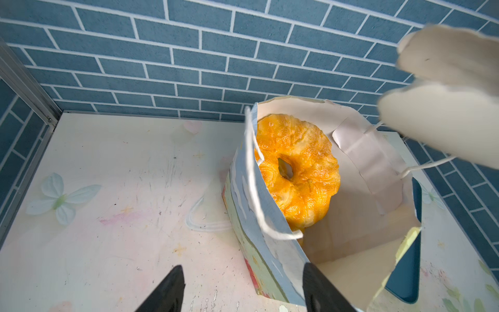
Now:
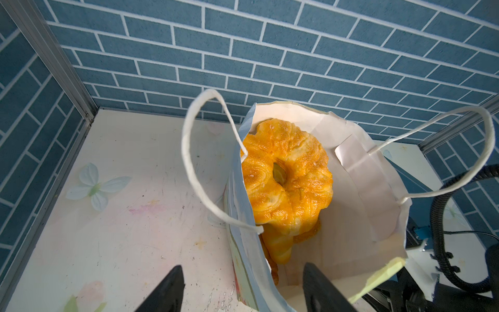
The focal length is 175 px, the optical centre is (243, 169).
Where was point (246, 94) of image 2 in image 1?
[223, 89]
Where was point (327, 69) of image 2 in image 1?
[303, 60]
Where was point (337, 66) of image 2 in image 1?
[314, 56]
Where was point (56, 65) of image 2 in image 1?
[4, 67]
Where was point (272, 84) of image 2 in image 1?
[248, 78]
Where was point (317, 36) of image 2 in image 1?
[290, 24]
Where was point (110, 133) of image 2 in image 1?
[77, 139]
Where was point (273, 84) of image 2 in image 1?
[250, 78]
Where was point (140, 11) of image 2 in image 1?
[93, 1]
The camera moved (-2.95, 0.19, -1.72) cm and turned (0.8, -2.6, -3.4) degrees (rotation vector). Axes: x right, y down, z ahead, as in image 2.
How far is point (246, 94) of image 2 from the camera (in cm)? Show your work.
Same point in image 1: (223, 89)
Lens distortion: small, but non-square pixels can throw off triangulation
Depth by eye ≈ 48.6 cm
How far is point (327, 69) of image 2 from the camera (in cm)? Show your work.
Same point in image 1: (303, 60)
Lens distortion: small, but non-square pixels can throw off triangulation
Depth by eye ≈ 43.7 cm
